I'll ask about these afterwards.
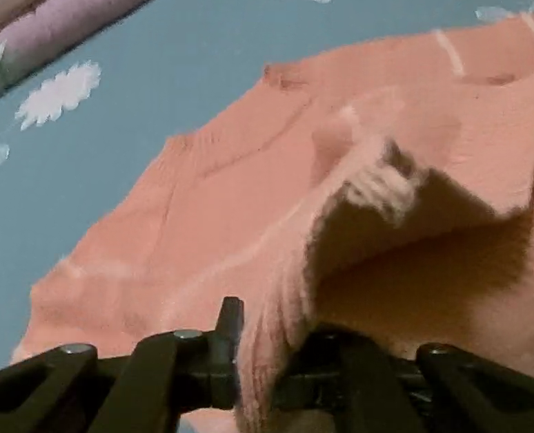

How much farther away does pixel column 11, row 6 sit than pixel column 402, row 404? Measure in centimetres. 65.9 cm
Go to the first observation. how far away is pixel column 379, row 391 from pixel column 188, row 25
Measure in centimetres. 72.0 cm
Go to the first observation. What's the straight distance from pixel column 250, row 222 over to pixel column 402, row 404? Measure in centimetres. 35.3 cm
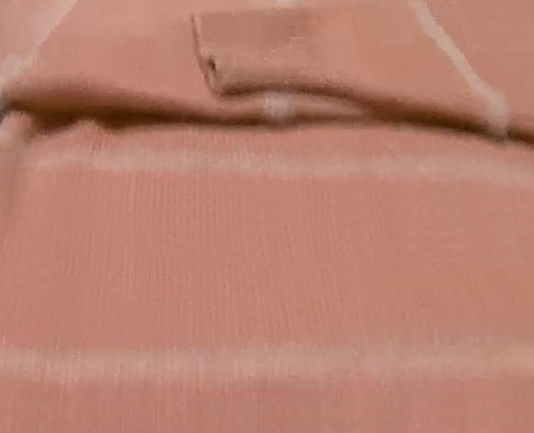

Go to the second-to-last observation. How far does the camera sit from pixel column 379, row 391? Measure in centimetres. 7.8 cm
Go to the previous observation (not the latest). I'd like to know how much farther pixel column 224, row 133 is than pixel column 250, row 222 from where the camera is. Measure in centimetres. 8.6 cm
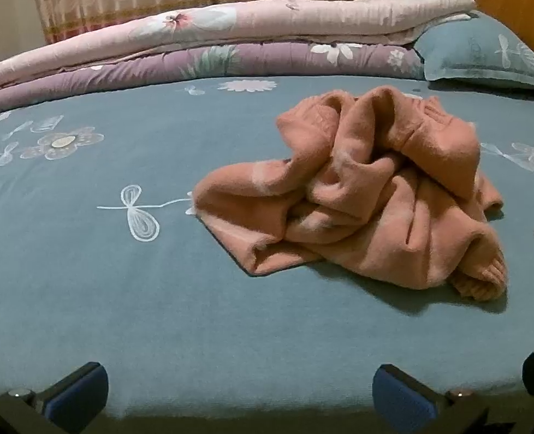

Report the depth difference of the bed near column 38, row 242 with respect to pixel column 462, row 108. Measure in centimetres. -41.0 cm
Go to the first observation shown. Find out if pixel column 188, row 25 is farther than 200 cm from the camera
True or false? False
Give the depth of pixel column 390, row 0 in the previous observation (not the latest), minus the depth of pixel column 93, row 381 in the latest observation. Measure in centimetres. 20.4 cm
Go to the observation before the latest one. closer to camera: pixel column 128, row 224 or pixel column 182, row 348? Pixel column 182, row 348
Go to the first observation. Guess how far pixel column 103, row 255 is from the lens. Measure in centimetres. 44.6 cm
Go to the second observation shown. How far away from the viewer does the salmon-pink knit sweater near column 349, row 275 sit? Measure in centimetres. 19.7 cm
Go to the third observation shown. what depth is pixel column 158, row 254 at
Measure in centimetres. 40.9 cm
